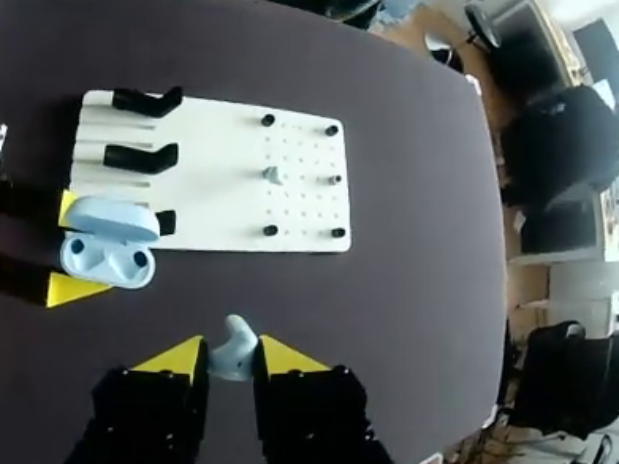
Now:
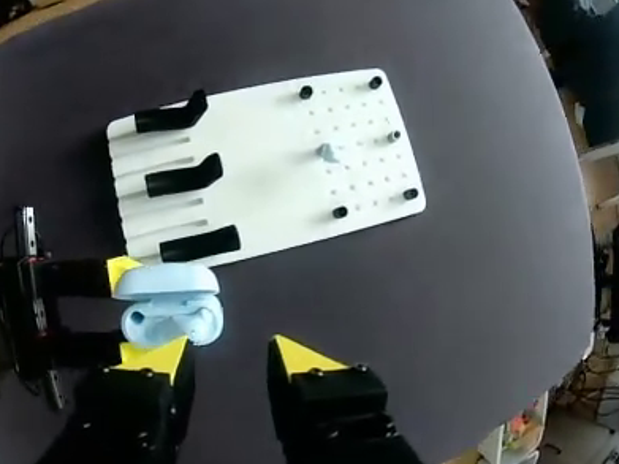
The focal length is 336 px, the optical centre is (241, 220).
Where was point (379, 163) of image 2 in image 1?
[315, 199]
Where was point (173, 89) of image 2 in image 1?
[153, 81]
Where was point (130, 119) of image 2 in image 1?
[108, 93]
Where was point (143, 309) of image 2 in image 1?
[85, 239]
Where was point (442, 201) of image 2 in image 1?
[367, 249]
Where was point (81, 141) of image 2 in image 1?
[56, 99]
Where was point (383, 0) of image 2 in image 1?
[363, 64]
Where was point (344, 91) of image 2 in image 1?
[302, 129]
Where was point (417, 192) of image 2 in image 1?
[344, 233]
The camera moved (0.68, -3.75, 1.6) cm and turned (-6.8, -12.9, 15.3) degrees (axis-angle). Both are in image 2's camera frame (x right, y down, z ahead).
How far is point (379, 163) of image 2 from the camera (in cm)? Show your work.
Match in image 1: (315, 199)
Lens distortion: too large to triangulate
Depth ≈ 30.9 cm
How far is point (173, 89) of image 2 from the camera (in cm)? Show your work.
Match in image 1: (153, 81)
Lens distortion: too large to triangulate
Depth ≈ 31.8 cm
